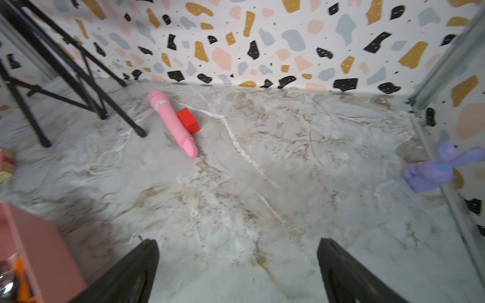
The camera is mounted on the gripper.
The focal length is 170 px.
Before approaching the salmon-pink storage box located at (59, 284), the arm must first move 228 mm to the left and 150 mm down.
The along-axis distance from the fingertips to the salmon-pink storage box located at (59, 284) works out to 57 mm.
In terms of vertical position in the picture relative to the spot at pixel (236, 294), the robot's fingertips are further up.
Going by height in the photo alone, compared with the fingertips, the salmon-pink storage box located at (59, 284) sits lower.
